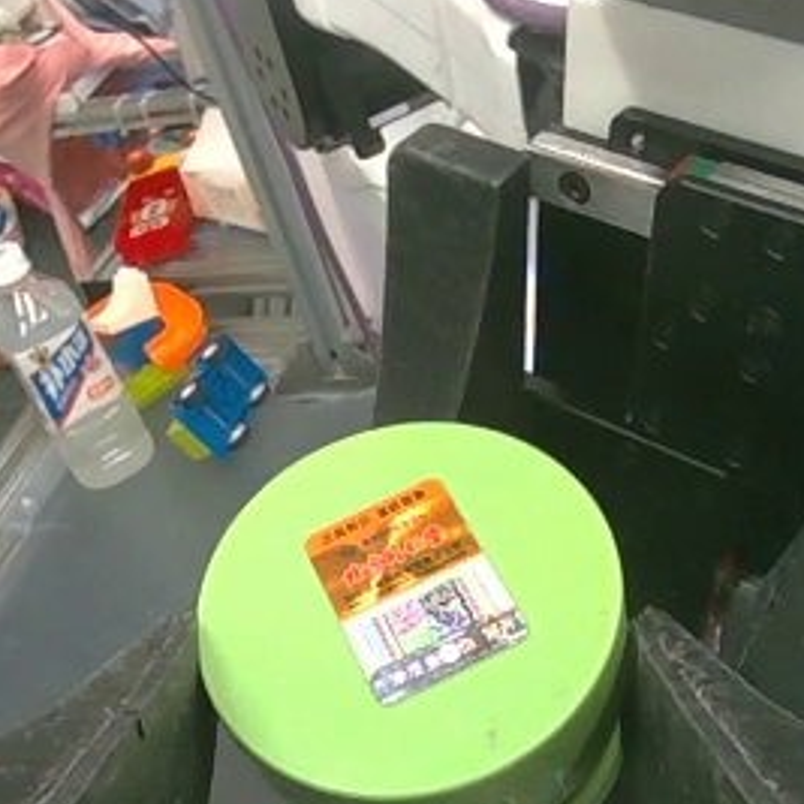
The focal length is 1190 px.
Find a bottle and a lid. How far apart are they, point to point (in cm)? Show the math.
Bottle: pixel (40, 329), depth: about 82.6 cm
Lid: pixel (414, 600), depth: about 13.2 cm
Difference across the image: about 29.7 cm
Depth difference = 82.6 - 13.2 = 69.4 cm
Total distance = sqrt(difference across the image^2 + depth difference^2) = sqrt(29.7^2 + 69.4^2) = 75.5 cm
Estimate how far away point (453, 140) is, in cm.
18.0
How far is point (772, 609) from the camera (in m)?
0.164
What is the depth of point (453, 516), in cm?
13.8
